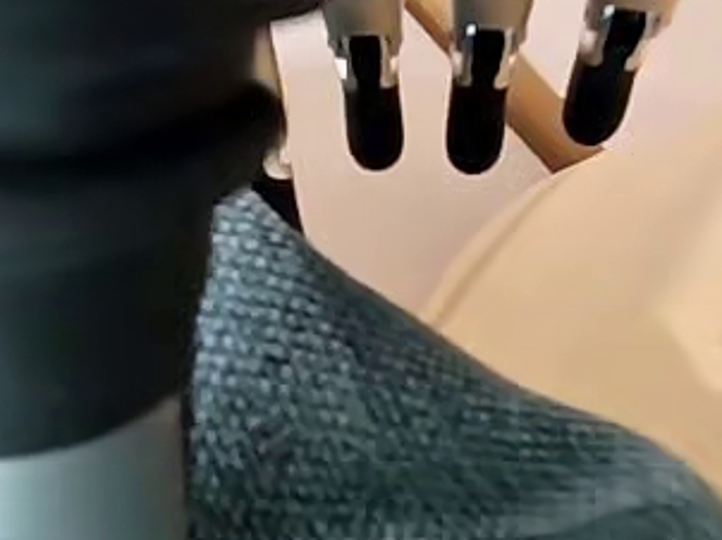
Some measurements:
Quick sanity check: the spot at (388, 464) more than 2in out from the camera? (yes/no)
yes
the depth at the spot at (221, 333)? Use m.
~0.100m
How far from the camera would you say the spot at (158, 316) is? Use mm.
~62mm
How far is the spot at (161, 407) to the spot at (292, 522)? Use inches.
~1.3in
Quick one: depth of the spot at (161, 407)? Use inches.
~2.6in
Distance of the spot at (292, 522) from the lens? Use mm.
~92mm
